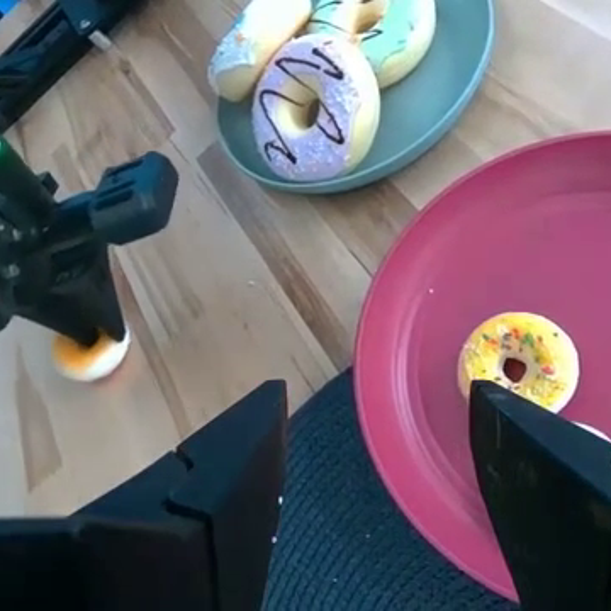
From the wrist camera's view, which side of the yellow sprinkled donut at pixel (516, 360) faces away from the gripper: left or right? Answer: Right
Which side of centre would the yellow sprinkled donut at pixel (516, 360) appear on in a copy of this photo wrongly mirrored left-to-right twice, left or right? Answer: Right
